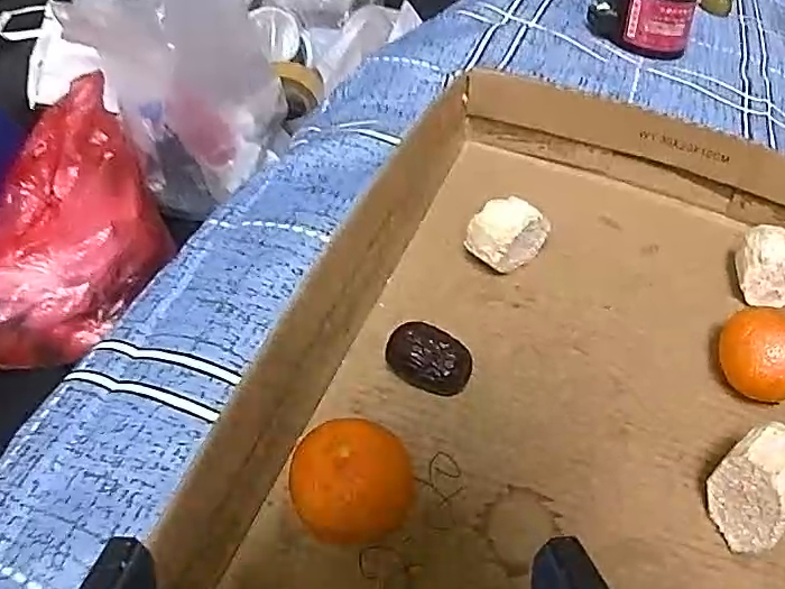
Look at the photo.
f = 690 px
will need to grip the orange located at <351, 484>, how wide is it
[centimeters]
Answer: ~3.2 centimeters
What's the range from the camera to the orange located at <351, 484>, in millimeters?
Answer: ~174 millimeters
